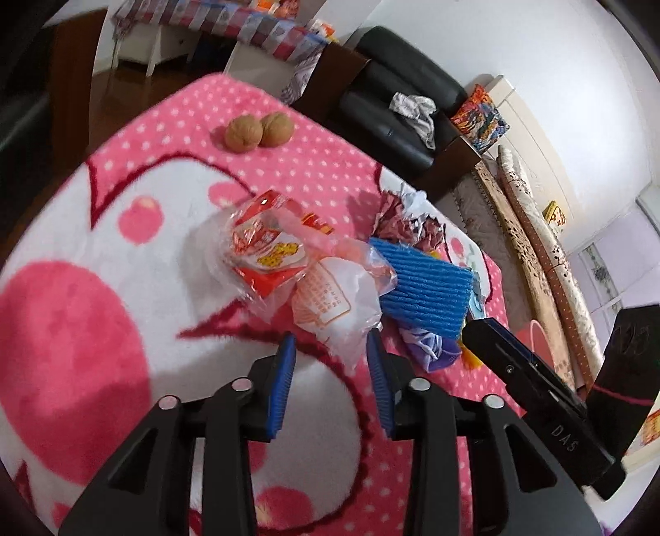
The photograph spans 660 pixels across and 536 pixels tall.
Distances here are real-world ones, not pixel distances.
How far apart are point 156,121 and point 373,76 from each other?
4.649 feet

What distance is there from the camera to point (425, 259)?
17.9cm

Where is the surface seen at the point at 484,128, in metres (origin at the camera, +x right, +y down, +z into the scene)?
(0.989, -0.923, 1.219)

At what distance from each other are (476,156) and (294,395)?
131.8 centimetres

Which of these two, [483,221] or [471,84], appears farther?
[471,84]

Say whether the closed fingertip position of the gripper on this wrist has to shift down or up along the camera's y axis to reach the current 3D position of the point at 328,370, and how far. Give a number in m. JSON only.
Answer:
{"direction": "down", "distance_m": 0.024}

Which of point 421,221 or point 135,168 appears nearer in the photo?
point 135,168

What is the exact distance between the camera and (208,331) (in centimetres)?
11.6

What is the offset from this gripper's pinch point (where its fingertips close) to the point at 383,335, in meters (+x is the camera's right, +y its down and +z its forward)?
(0.039, 0.012, 0.050)

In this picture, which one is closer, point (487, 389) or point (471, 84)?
point (487, 389)

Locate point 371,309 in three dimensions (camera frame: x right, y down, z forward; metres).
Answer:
(0.021, 0.019, 0.126)

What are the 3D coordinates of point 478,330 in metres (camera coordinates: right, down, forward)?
(0.087, 0.035, 0.129)

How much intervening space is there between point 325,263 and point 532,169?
224.3 centimetres

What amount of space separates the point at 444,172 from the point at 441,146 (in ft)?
0.437

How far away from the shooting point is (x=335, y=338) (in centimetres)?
12.0

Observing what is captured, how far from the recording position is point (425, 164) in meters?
1.091

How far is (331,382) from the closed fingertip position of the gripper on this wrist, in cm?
3.1

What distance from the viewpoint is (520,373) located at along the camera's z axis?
100mm

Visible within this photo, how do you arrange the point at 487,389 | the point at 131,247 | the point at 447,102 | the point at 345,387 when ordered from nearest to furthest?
the point at 131,247 → the point at 345,387 → the point at 487,389 → the point at 447,102

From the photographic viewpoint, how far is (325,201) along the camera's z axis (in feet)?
0.709

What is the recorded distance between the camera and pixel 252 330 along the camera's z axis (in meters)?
0.130

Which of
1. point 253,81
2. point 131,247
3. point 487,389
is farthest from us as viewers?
point 253,81

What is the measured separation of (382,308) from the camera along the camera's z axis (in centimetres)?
16.9

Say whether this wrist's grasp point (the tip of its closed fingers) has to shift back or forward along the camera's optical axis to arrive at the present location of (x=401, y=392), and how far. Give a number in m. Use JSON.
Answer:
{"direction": "back", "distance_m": 0.053}

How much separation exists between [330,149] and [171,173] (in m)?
0.170

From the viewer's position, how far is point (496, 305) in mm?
322

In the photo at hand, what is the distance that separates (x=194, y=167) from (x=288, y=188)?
0.260ft
